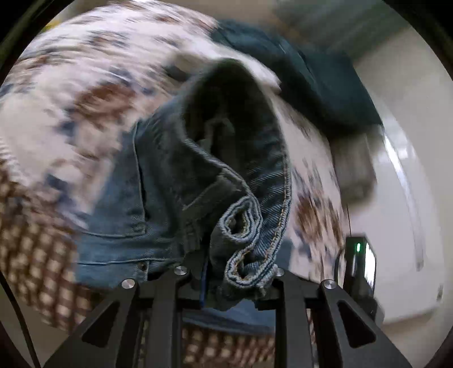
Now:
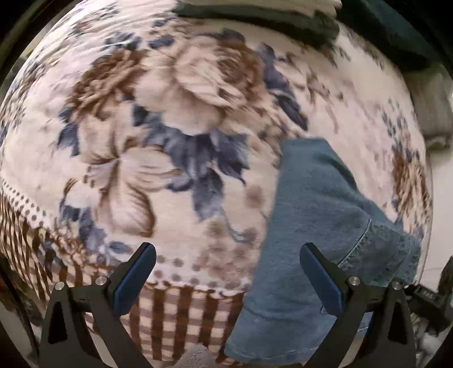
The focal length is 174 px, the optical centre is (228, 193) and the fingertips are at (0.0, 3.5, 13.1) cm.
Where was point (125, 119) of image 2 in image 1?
[112, 135]
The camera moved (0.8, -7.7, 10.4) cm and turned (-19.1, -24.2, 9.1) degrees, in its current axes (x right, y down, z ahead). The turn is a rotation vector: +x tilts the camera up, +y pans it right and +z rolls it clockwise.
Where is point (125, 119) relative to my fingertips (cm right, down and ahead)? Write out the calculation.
Match in image 1: (112, 135)
Lens distortion: too large to triangulate
Depth by eye: about 17.1 cm
Right of the camera: about -12.5 cm
Down from the camera: about -9.1 cm
Offset = (right, down, depth) - fingertips = (-12.5, -9.1, 17.1) - (0.0, 3.5, 13.1) = (-12.5, -12.6, 4.0) cm
Between the fingers? no
